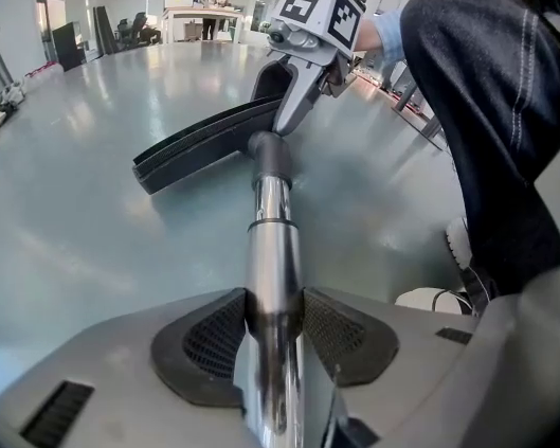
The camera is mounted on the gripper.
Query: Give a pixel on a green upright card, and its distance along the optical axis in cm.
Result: Green upright card not visible
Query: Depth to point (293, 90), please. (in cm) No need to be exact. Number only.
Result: 16
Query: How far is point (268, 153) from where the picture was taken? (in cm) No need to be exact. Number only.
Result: 17
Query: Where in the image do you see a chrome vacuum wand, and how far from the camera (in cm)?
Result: (275, 243), 11 centimeters
